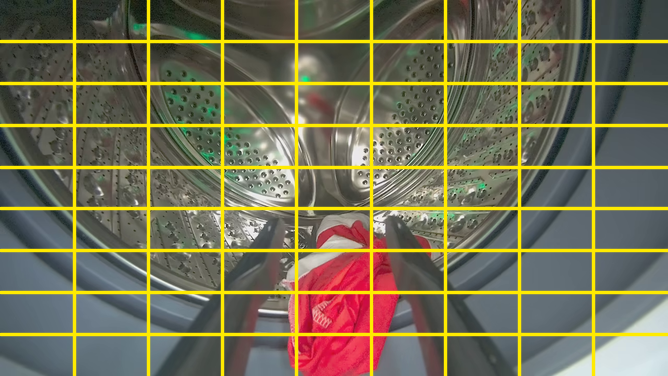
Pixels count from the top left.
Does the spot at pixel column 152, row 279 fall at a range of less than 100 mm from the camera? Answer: nope
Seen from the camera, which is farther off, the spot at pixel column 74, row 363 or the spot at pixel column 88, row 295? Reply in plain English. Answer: It would be the spot at pixel column 88, row 295.
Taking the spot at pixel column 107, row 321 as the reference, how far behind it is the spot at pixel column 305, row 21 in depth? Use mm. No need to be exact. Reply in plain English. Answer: 157 mm farther.
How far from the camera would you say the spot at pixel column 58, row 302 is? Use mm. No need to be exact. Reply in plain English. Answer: Roughly 149 mm.
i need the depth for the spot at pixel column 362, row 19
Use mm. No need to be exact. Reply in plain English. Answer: About 316 mm from the camera.
